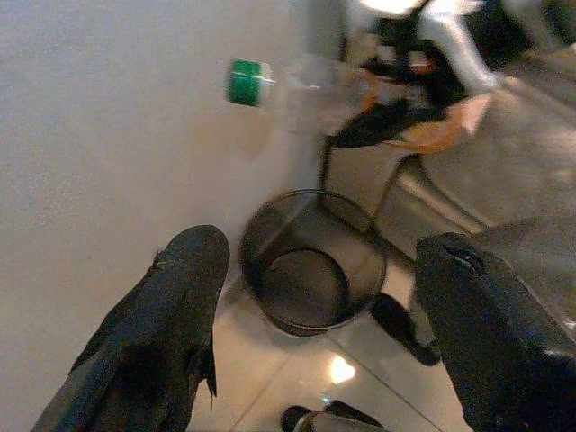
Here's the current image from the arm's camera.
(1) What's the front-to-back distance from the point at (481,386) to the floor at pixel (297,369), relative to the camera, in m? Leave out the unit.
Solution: 0.699
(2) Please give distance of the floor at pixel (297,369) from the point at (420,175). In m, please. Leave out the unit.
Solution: 0.465
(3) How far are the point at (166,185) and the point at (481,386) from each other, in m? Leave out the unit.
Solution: 0.371
